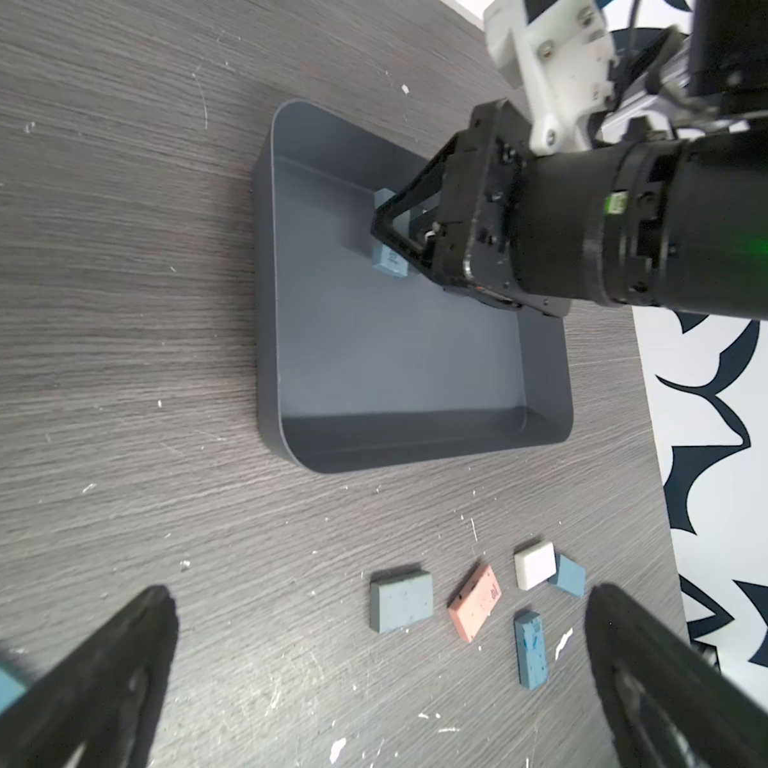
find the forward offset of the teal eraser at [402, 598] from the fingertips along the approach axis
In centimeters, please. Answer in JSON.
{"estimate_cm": 11.5}
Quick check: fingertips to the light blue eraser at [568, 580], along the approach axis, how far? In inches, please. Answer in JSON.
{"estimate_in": 7.9}
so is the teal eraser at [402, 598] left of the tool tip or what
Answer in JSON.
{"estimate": false}
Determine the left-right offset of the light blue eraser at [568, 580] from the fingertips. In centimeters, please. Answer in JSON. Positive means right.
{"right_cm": 17.6}
